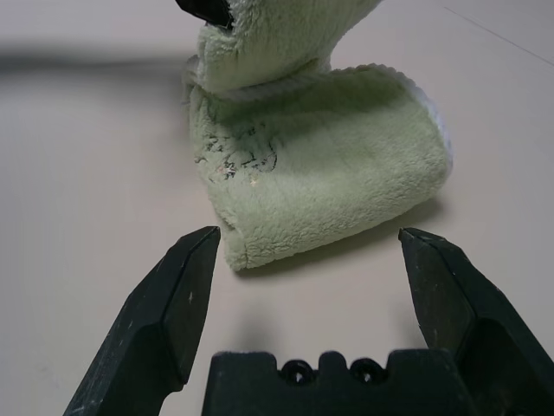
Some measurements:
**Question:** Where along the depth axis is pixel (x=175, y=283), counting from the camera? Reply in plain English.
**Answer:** The range from the camera to pixel (x=175, y=283) is 8.2cm.

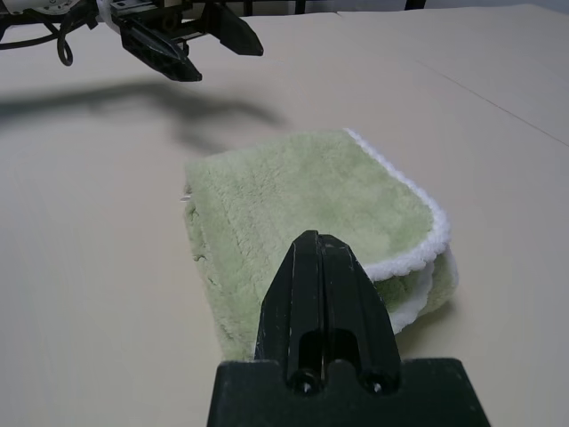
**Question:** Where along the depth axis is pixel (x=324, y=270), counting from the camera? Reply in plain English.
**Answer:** The range from the camera to pixel (x=324, y=270) is 9.6cm.

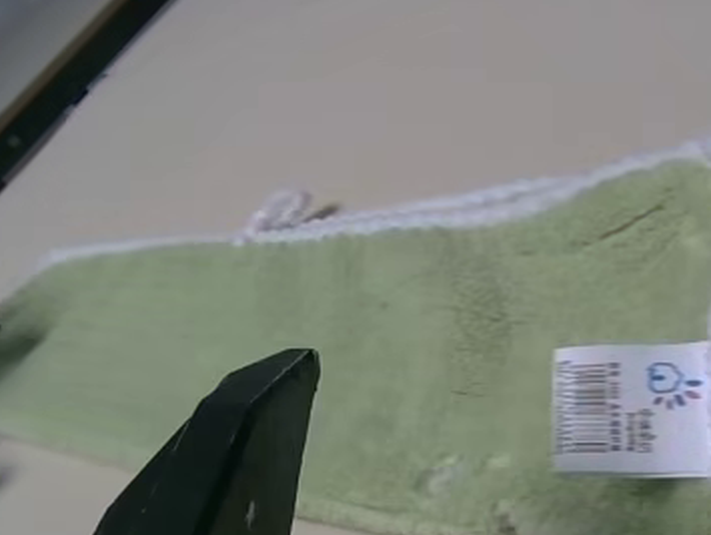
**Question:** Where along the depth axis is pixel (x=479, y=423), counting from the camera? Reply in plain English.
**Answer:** The range from the camera to pixel (x=479, y=423) is 19.1cm.

